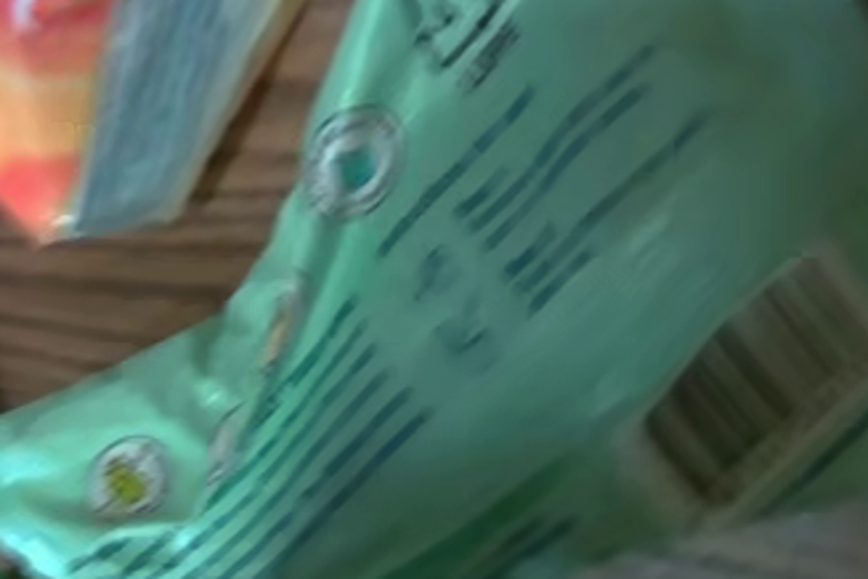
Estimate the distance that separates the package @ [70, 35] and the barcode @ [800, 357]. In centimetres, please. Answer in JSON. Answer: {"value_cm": 8.2}
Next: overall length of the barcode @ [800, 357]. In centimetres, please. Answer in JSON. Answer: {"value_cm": 2.4}
